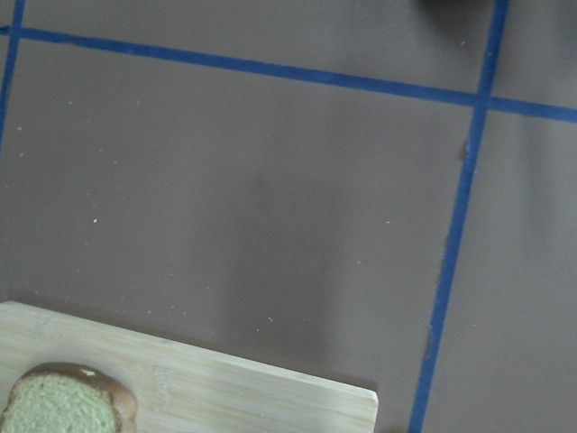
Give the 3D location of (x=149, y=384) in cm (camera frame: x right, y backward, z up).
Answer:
(-11.6, -34.5, -14.0)

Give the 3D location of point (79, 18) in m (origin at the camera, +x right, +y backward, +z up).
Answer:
(-0.184, -0.363, 0.172)

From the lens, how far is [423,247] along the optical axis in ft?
1.063

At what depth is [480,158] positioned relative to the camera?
31.7cm

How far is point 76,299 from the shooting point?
369 mm

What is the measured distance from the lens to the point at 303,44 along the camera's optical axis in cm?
33.4

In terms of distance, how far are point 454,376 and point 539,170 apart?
0.557 ft

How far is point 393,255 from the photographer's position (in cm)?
32.7

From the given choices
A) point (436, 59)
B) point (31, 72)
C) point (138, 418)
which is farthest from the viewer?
point (31, 72)

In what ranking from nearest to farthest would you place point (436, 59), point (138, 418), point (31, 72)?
point (436, 59), point (138, 418), point (31, 72)

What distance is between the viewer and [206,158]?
0.348 metres

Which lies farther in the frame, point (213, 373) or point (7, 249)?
point (7, 249)

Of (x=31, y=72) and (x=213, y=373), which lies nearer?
(x=213, y=373)

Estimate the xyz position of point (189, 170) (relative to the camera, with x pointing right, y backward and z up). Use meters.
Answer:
(-0.084, -0.351, 0.037)

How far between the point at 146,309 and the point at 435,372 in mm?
242

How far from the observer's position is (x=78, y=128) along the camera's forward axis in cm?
36.6

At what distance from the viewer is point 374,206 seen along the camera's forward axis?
329mm

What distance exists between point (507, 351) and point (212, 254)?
0.243 metres

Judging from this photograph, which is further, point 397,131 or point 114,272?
point 114,272

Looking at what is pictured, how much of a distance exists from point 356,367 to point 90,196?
269mm

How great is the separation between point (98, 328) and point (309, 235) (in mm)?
195

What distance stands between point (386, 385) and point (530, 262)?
146mm

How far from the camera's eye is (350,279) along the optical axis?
333 millimetres
